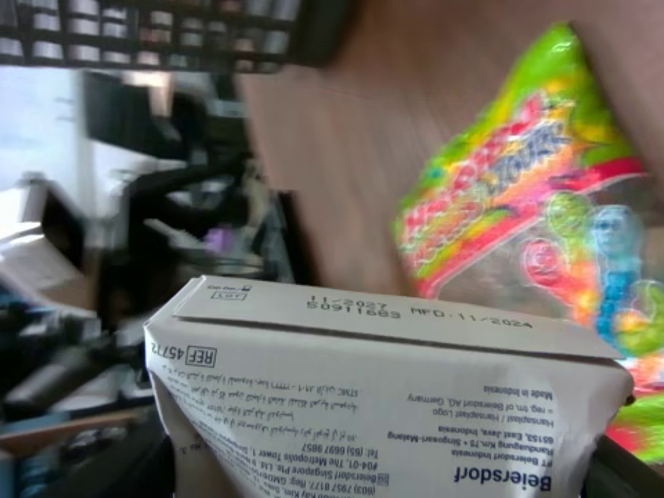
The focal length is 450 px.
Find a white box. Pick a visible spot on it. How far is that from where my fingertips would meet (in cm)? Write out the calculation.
Where the fingertips would meet: pixel (368, 412), depth ≈ 9.5 cm
White box: pixel (338, 393), depth ≈ 6.6 cm
Ahead = object depth - fingertip depth = 6.6 - 9.5 = -2.9 cm
Right of the fingertips ≈ -0.4 cm
Down from the fingertips ≈ -1.3 cm
Distance = √(ahead² + right² + down²) = √((-2.9)² + (-0.4)² + (-1.3)²) = 3.2 cm
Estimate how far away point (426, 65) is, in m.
0.28
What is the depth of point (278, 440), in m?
0.07
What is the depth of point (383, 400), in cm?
6.6
